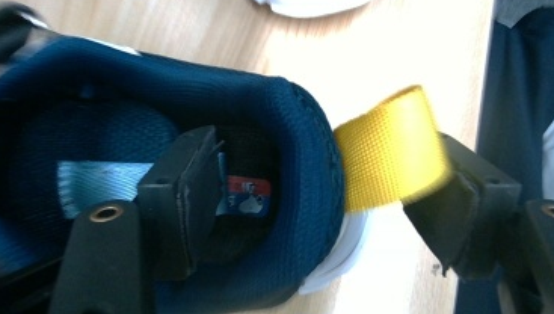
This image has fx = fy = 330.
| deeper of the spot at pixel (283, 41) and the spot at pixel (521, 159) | The spot at pixel (521, 159). |
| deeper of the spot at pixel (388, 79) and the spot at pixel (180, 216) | The spot at pixel (388, 79). |
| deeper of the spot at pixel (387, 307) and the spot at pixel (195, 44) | The spot at pixel (195, 44). |
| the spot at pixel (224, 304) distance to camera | 10.0cm. |
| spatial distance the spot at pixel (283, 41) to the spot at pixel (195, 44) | 4.9cm. |
